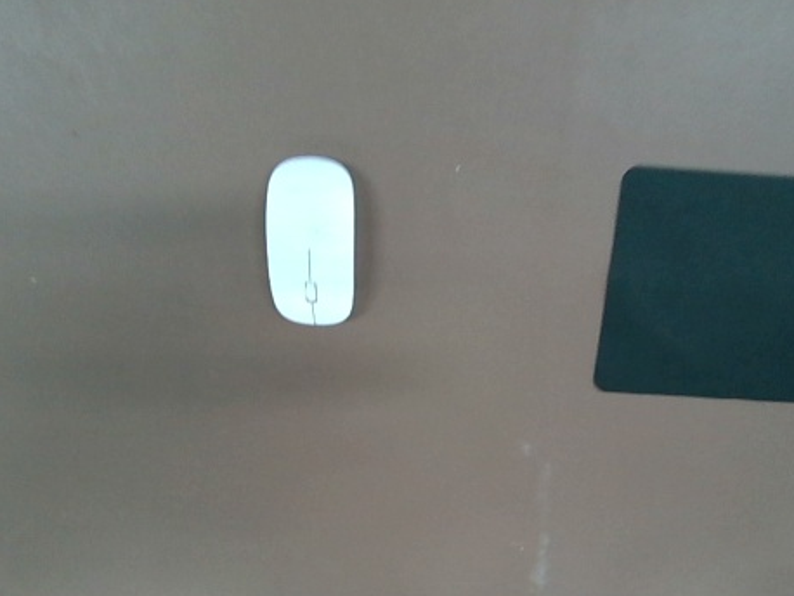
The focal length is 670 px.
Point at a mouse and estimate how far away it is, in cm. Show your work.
Location: (311, 191)
Edges: (310, 156), (310, 324)
Apparent size = 324 - 156 = 168 px
Real size ≈ 11.2 cm
Distance from the camera = focal length × real size / apparent size = 670 × 11.2 / 168 = 44.7 cm
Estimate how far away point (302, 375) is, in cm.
49.5
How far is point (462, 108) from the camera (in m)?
0.43
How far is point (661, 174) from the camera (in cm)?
44.0
